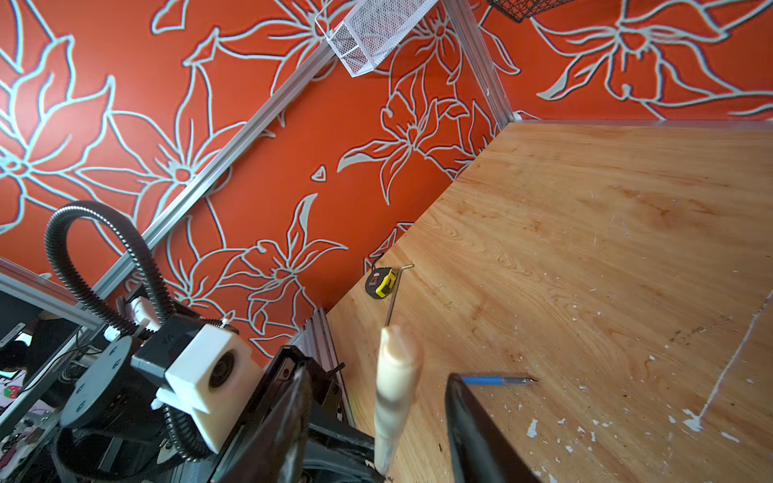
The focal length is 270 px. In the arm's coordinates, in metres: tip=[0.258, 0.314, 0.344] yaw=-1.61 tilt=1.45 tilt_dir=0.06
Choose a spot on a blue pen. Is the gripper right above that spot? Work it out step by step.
Blue pen: at (498, 380)
Spot straight below the gripper: (383, 394)
Offset right in the picture ≈ -0.034 m (as if seen from straight overhead; perspective puts the point's pixel right of the landing spot)
Offset up in the picture ≈ 0.142 m
Picture right, in the arm's axes = (cos(yaw), sin(yaw)) = (cos(-1.61), sin(-1.61)) = (-0.039, -0.999)
Picture up, in the arm's axes = (-sin(yaw), cos(yaw)) = (0.999, -0.039)
Move = offset right × picture right + offset up × picture up = -0.034 × (-0.039, -0.999) + 0.142 × (0.999, -0.039) = (0.143, 0.028) m
Goal = tip + move = (0.258, 0.314) + (0.143, 0.028) = (0.401, 0.342) m
Length of the move = √(0.143² + 0.028²) = 0.146 m
Lined up (within 0.02 m)? 0.146 ≥ 0.02, so no
